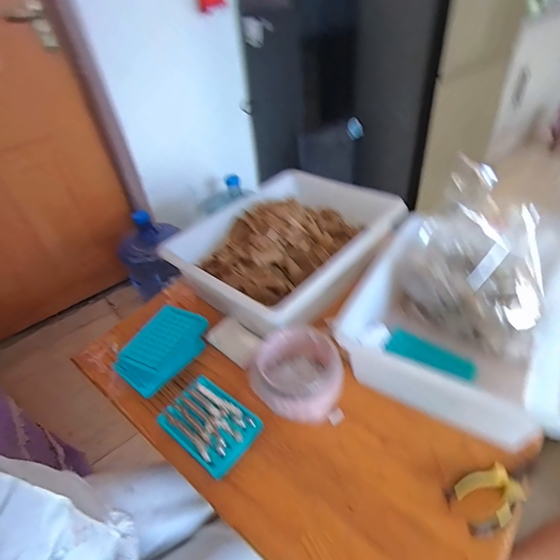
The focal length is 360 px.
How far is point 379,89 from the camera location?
1.407m

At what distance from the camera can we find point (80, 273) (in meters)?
1.399

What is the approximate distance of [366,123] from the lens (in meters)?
1.490

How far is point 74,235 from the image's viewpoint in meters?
1.322

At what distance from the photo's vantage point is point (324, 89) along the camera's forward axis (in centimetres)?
142.4

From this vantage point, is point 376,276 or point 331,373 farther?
point 376,276

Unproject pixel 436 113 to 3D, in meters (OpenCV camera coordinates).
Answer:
(0.577, -0.617, 1.316)

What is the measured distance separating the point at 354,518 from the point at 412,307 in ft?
1.137

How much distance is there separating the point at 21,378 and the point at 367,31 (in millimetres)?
1810

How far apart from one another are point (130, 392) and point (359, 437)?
36.9 cm

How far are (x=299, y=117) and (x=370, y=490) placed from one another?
1350 millimetres

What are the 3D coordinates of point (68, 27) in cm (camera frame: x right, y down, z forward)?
(-54.3, -64.6, 91.2)

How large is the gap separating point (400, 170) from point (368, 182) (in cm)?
15.7

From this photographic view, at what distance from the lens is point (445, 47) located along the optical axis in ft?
3.809

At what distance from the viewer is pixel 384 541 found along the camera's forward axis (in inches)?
16.21

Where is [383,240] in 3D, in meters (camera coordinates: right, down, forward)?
(0.192, -0.073, 0.659)

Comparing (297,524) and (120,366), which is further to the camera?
(120,366)

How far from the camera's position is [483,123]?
1.463 metres

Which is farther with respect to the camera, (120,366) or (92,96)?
(92,96)

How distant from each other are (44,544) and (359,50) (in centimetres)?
163.1

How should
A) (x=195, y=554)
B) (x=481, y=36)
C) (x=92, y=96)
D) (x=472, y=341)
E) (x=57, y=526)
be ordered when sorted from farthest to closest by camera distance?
1. (x=481, y=36)
2. (x=92, y=96)
3. (x=472, y=341)
4. (x=195, y=554)
5. (x=57, y=526)

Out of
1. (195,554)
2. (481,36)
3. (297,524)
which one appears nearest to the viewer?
(297,524)

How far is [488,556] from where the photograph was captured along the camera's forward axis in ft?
1.248
